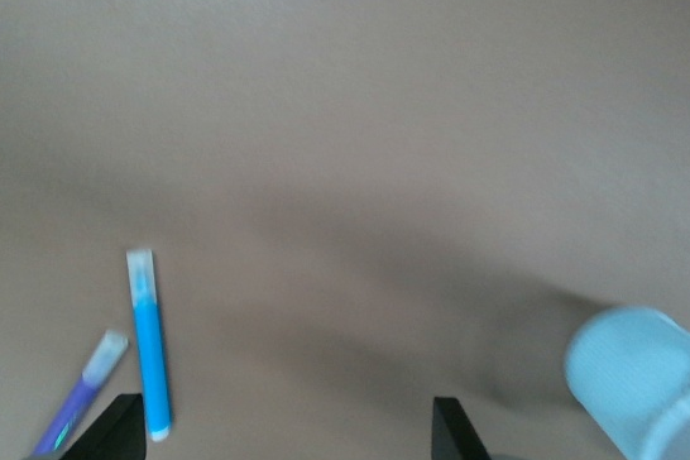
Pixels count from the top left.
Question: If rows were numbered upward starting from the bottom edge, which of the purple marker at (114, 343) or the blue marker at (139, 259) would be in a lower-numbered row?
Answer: The purple marker.

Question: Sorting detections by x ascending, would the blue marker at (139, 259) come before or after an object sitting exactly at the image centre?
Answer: Before.

